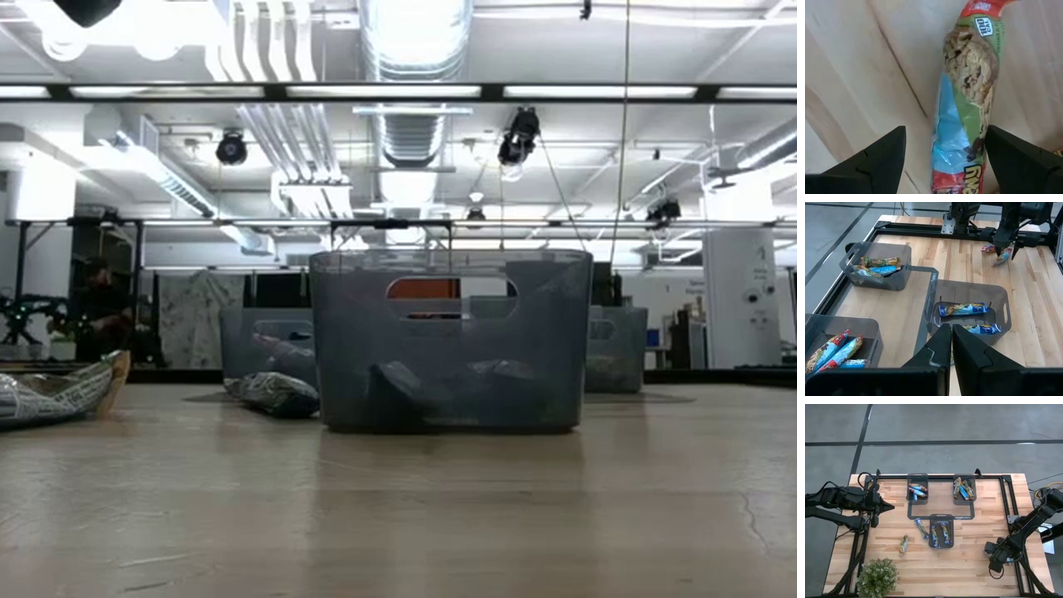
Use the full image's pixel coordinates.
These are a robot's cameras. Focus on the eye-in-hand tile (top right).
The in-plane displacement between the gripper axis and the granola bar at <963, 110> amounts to 0.1 inches right and 0.9 inches up.
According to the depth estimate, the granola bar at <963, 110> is 3.2 inches from the camera.
